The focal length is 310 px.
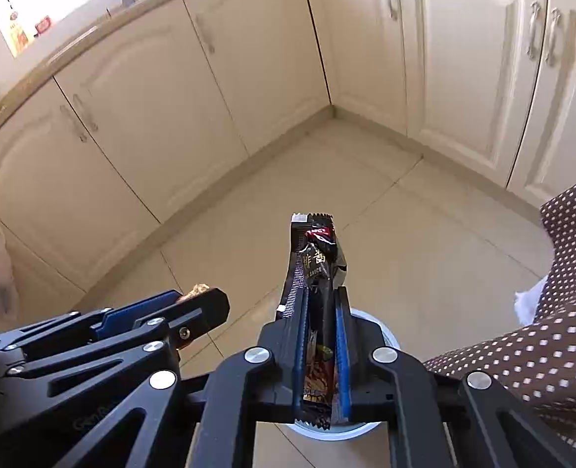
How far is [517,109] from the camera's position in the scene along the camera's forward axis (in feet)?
1.838

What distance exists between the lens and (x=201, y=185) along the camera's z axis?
1.102 metres

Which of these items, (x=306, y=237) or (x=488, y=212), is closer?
(x=306, y=237)

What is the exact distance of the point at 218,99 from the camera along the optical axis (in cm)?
94.4

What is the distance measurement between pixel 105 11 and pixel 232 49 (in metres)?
0.653

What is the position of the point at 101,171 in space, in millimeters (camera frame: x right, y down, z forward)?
(-598, -186, 825)

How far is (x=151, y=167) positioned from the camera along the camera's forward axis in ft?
3.068

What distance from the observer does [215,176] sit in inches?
44.14

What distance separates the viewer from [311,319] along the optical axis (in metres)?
0.113

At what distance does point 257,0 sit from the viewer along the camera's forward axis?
0.784m

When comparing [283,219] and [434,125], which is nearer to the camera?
[434,125]

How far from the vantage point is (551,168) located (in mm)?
573

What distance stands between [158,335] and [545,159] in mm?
892

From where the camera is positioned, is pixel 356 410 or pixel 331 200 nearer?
pixel 356 410

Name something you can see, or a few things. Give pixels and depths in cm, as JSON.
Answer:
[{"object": "black snack wrapper", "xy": [316, 261], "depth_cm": 13.1}]

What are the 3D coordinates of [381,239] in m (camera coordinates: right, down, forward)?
(0.285, 0.018, 0.902)

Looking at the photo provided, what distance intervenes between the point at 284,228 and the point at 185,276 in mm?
389

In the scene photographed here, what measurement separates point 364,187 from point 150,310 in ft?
3.202
